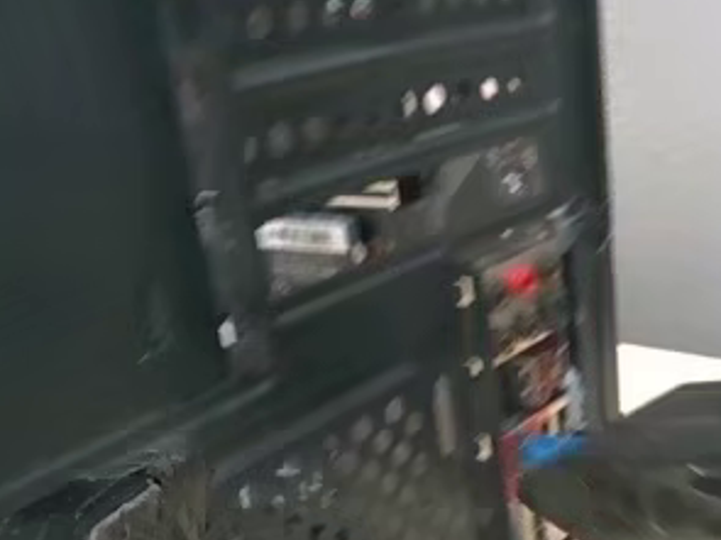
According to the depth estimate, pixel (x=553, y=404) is 25.4 centimetres from the camera.
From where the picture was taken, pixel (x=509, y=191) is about 23.3 centimetres away.
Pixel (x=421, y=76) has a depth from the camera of 20.8 centimetres.
